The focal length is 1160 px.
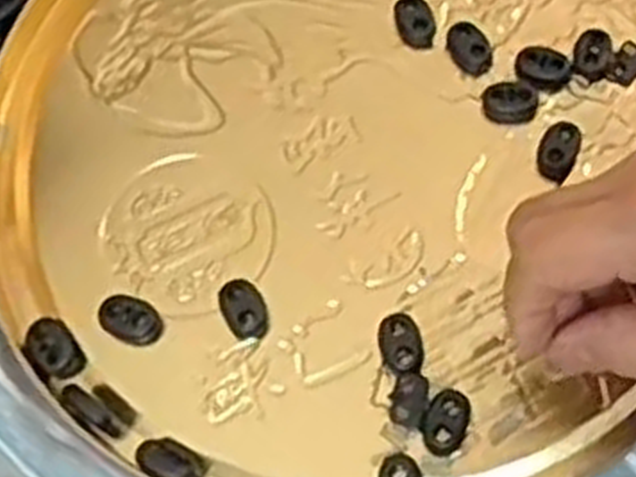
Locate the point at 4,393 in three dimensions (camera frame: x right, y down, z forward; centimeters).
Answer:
(-10.6, 5.2, 41.9)

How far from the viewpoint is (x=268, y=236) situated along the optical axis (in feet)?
1.439

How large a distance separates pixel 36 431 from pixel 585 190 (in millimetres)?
206

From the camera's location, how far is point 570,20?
0.460 m

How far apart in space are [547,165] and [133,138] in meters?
0.160

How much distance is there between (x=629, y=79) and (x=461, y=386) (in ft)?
0.466

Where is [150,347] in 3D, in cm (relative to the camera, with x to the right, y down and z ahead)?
(-5.8, 3.8, 42.7)

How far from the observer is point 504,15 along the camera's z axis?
18.26 inches

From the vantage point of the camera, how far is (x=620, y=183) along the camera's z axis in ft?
1.072

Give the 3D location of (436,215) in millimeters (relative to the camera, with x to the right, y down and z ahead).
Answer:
(44, -9, 434)

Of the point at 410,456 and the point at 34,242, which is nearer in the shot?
the point at 410,456

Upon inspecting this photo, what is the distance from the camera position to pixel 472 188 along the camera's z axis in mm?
437

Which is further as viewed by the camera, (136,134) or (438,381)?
(136,134)

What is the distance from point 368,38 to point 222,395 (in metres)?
0.153

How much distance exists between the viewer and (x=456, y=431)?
39.8 centimetres

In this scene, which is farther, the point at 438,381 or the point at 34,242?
the point at 34,242

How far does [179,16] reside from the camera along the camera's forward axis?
479 millimetres

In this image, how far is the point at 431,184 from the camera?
43.9cm

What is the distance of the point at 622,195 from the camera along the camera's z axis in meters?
0.315

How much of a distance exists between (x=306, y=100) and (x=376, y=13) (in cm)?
4.8

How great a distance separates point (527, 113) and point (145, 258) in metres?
0.154
